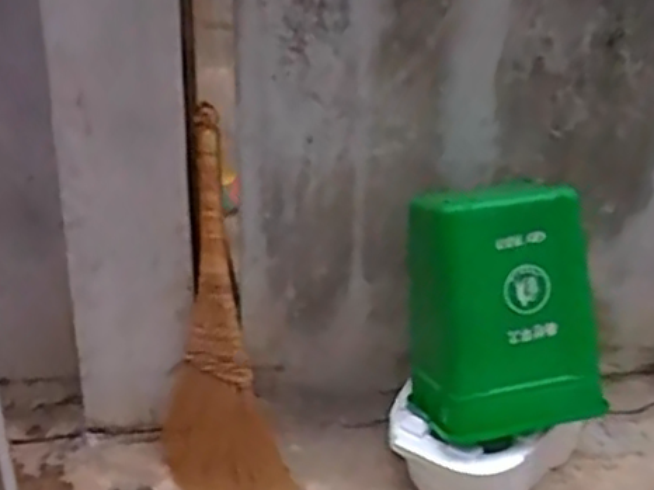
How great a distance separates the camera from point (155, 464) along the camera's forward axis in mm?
1904

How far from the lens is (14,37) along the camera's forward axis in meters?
1.594

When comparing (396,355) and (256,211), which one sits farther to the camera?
(396,355)

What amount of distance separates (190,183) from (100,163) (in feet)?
0.598

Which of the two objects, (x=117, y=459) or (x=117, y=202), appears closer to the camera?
(x=117, y=202)

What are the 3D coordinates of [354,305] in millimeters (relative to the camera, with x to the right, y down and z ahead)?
(64, 142, 2093)

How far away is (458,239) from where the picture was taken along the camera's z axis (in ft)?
5.644

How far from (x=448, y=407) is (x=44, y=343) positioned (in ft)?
2.765

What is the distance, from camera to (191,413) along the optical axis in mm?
1912

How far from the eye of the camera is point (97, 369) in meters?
1.844

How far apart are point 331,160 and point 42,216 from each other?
59.4 cm

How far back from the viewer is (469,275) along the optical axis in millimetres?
1739

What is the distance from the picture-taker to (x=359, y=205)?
1.928m

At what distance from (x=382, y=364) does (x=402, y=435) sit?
322 millimetres

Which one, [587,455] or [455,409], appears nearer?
[455,409]

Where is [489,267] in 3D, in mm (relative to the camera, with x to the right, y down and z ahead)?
(309, 43, 1703)

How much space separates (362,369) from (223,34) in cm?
86.9

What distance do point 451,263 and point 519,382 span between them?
0.881 feet

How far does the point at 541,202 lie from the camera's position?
63.43 inches

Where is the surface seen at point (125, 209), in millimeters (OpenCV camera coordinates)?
(-388, -67, 1721)

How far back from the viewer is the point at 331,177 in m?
1.864
